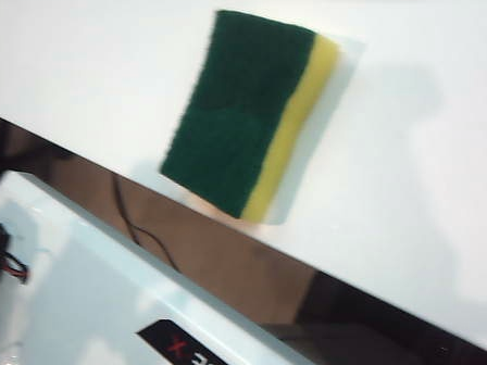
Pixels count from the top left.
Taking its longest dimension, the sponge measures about 0.101 m.
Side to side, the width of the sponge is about 0.070 m.
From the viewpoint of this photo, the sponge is 0.267 m away.
